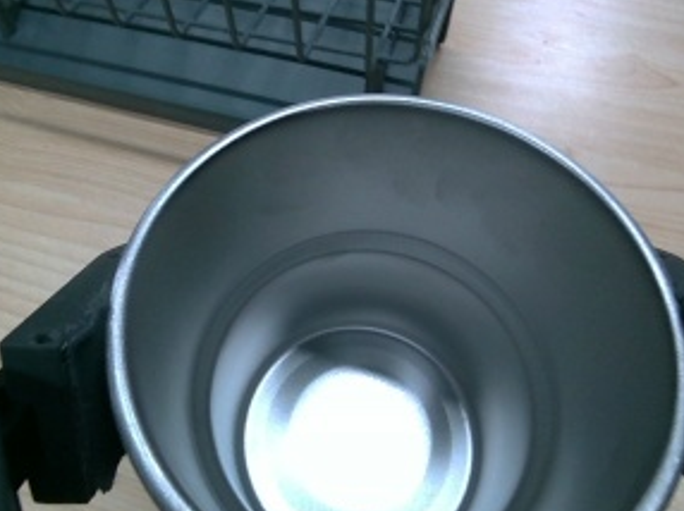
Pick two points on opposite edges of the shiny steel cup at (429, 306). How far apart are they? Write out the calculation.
True span ≈ 7.5 cm
Opposite edges: (113, 306), (675, 306)
Span in pixels = 675 − 113 = 562 px
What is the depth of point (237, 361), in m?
0.101
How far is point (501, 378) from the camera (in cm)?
9.9
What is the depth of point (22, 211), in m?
0.224
